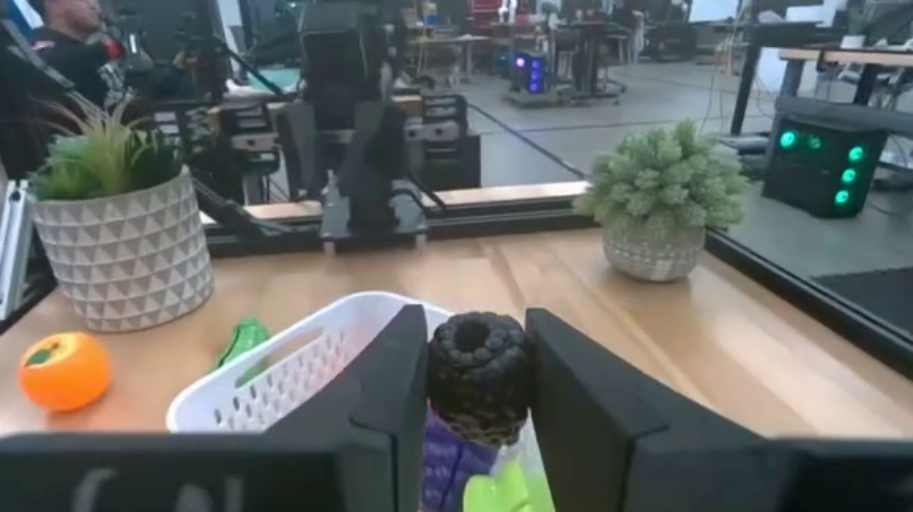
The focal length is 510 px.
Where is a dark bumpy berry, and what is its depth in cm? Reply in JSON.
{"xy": [480, 377], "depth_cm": 8.9}
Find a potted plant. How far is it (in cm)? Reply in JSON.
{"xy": [666, 186], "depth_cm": 45.6}
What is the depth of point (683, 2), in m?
5.02
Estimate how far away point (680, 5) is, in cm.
508.7
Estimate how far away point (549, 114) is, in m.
5.29
